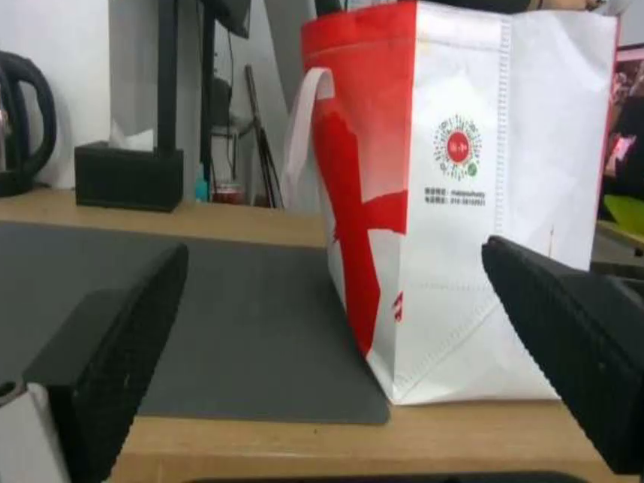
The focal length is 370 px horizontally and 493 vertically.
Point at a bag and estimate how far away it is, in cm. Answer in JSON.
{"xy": [452, 123], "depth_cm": 32.4}
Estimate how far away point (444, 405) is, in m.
0.36
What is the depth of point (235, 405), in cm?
32.9
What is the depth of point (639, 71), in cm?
122.7
